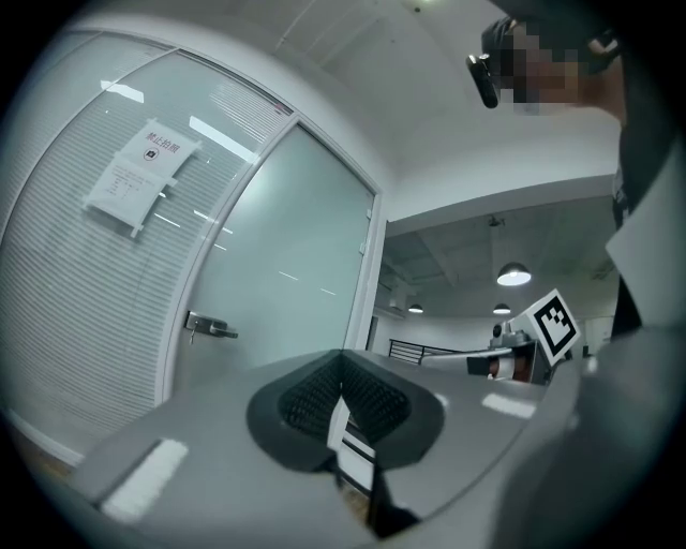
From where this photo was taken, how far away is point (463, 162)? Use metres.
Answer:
1.042 m
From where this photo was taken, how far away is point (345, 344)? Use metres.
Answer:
0.981 m
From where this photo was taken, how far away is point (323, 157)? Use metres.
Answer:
0.976 m
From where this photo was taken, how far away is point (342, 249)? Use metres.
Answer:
1.032 m
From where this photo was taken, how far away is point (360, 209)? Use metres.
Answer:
1.191 m
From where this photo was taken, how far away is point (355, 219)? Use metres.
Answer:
1.142 m
